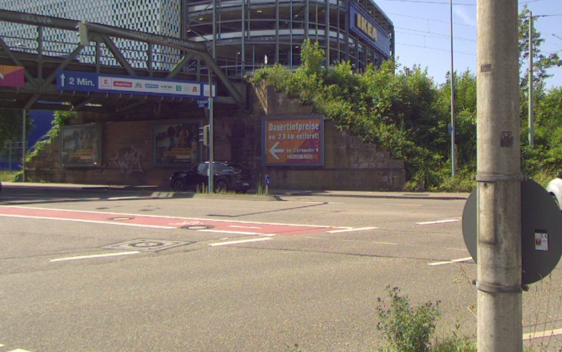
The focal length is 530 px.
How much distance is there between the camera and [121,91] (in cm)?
2908

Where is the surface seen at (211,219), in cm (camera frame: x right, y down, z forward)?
(-193, 116, 1470)

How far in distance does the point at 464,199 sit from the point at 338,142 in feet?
88.3

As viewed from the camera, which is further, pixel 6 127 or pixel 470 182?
pixel 6 127

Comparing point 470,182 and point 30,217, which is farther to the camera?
point 30,217

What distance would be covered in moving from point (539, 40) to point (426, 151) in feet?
49.3

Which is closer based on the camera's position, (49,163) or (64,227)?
(64,227)

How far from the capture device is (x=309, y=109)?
3057 cm

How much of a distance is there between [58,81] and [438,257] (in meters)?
24.2

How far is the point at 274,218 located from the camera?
15.2 meters

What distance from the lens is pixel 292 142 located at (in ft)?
101

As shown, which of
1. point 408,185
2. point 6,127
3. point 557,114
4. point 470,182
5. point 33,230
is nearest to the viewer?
point 470,182

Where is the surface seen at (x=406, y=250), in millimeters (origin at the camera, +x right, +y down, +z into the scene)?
(2239, 1270, 9505)

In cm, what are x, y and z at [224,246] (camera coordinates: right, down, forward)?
(-108, 129, 1025)

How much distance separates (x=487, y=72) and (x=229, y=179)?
23452 millimetres

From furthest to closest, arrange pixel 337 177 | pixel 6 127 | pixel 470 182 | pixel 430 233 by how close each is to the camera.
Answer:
1. pixel 6 127
2. pixel 337 177
3. pixel 430 233
4. pixel 470 182

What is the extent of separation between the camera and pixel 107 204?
20.1 metres

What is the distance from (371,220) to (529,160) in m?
18.7

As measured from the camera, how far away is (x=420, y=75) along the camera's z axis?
38094 mm

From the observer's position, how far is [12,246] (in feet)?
34.6

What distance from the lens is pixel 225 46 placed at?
74.9m

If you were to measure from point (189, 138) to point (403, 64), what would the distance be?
47.5ft

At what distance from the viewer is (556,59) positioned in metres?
35.0
